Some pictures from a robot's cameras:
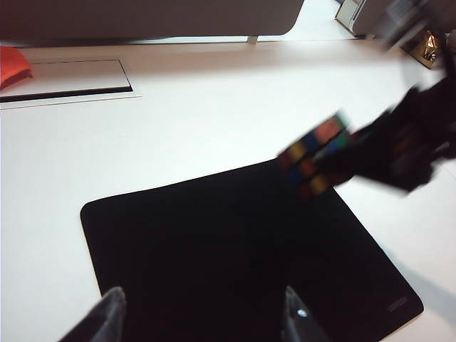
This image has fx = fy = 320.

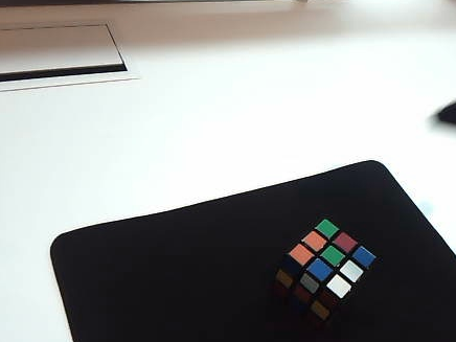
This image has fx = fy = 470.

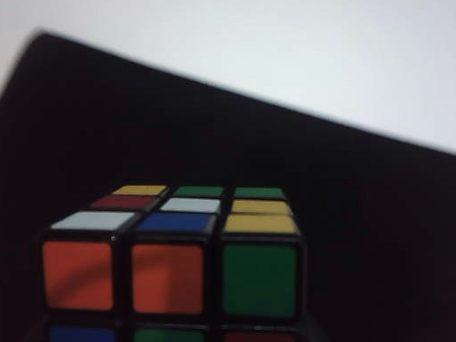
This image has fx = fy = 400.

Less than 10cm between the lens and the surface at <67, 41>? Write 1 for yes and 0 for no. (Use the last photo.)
0
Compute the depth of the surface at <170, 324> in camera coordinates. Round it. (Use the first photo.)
34cm
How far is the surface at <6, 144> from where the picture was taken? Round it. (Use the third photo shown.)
30cm
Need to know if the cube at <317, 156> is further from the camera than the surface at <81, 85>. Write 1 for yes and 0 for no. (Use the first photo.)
0
